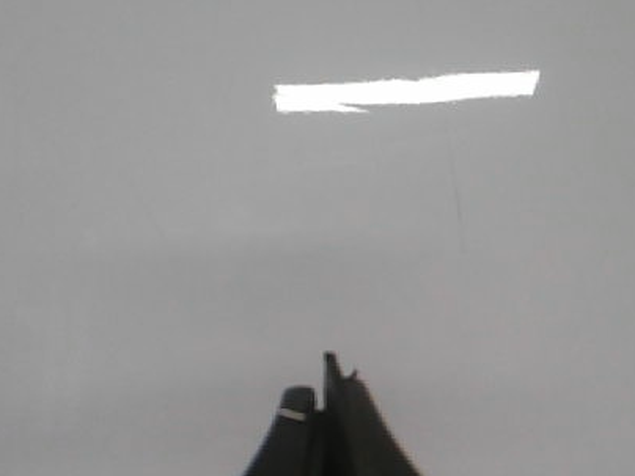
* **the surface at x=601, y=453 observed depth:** 37.1 centimeters
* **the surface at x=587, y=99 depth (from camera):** 34.3 centimeters
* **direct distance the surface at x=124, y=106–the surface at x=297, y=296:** 11.6 centimeters
